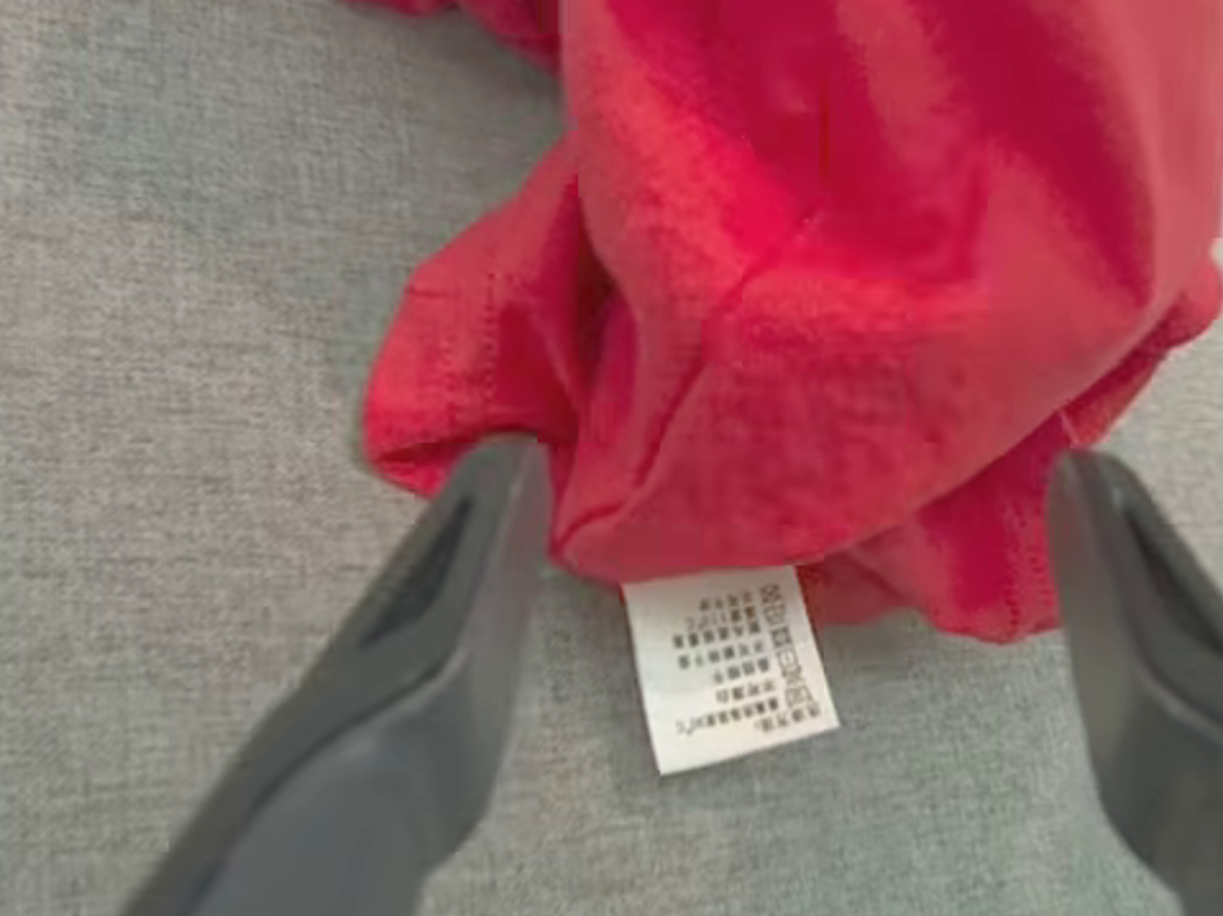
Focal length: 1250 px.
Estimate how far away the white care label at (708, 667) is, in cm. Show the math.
Actual size ≈ 2.6 cm
Opposite edges: (638, 684), (815, 643)
Size in pixels = √((815 - 638)² + (684 - 643)²) = 182 px
Depth = focal length × actual size / size in pixels = 1250 × 2.6 / 182 = 17.9 cm
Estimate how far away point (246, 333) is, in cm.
17.0
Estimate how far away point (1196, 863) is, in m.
0.076
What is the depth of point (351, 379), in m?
0.175
